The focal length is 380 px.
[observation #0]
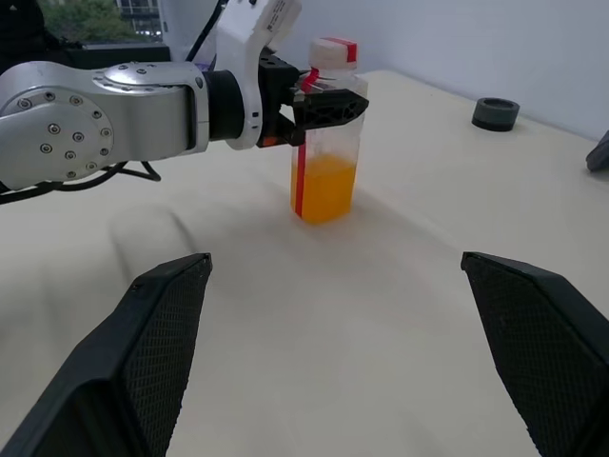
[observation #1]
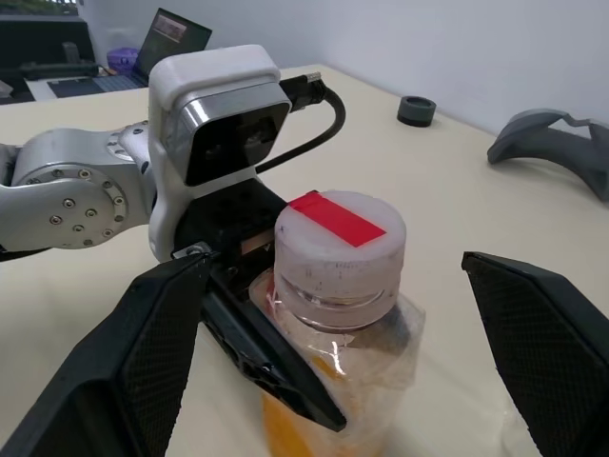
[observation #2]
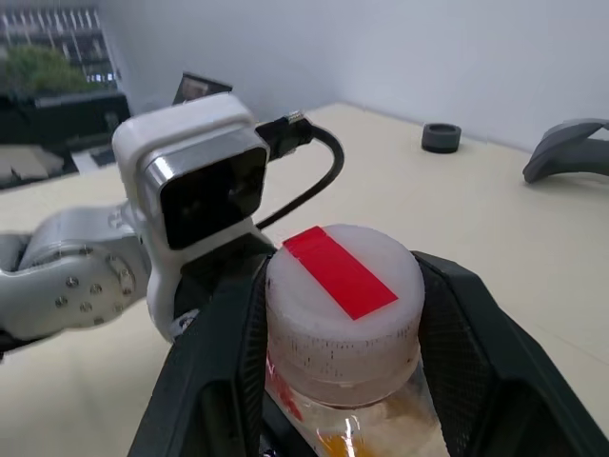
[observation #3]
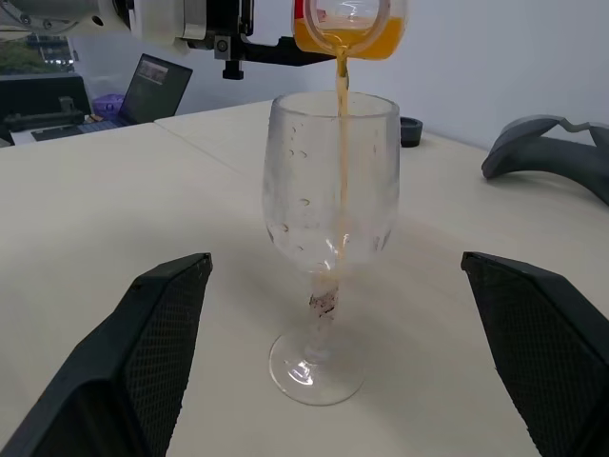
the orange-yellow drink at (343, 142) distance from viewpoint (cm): 16
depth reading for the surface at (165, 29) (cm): 24
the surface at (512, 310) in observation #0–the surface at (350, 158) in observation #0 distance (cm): 28
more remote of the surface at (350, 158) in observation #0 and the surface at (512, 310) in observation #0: surface at (350, 158) in observation #0
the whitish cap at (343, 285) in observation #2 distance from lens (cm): 9
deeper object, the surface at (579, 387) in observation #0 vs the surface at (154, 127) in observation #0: surface at (154, 127) in observation #0
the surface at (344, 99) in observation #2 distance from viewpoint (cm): 93
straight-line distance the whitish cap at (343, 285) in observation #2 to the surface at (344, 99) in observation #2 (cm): 91
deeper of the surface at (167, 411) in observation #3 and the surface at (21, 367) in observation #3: surface at (21, 367) in observation #3
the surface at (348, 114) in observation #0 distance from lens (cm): 30
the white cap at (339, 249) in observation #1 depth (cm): 11
